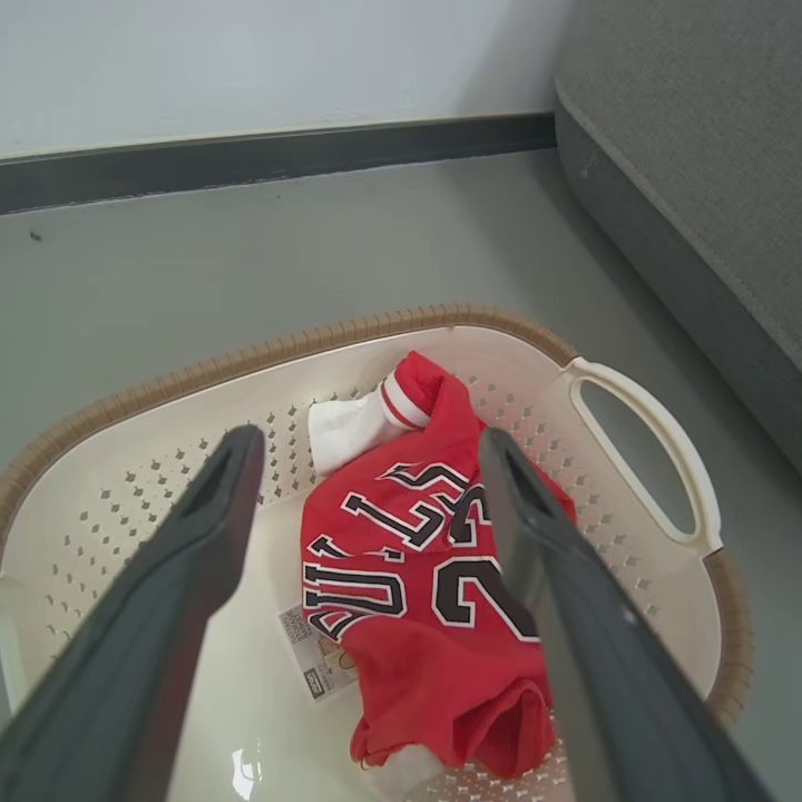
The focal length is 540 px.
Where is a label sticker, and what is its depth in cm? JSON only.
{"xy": [322, 661], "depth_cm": 34.5}
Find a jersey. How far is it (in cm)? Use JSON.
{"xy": [411, 603], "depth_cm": 29.5}
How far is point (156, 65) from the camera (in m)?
0.426
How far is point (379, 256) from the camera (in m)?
0.525
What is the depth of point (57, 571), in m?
0.226
